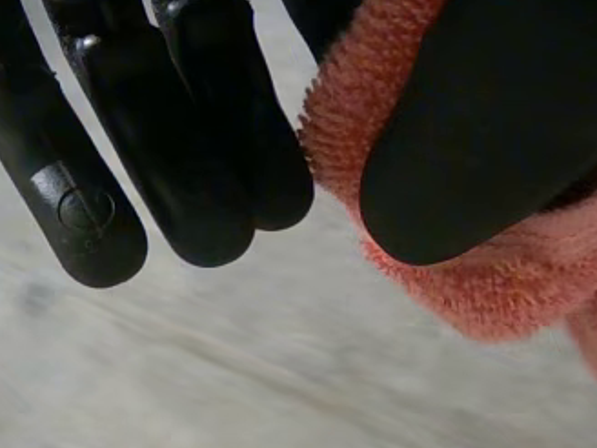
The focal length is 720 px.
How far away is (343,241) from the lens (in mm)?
727

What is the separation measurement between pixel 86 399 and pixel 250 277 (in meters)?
0.204

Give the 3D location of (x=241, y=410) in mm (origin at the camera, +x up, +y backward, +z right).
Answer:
(-172, -646, -53)

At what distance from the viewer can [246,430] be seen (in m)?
0.634

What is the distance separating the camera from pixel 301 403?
63.5cm

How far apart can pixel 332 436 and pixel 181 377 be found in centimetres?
16.6

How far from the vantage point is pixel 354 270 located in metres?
0.703

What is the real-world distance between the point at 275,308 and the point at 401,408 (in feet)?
0.539

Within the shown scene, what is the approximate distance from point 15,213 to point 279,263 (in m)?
0.371

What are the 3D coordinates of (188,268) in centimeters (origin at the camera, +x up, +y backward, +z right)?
(-4.8, -76.0, -11.7)

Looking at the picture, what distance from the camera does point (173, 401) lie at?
0.671 m

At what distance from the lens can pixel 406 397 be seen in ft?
2.009

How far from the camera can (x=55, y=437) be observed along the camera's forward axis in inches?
26.87

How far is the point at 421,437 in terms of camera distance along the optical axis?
588 mm

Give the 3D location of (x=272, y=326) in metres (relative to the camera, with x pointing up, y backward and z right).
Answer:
(-0.100, -0.690, -0.026)

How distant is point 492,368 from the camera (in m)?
0.607

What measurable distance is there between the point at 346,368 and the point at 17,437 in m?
0.339
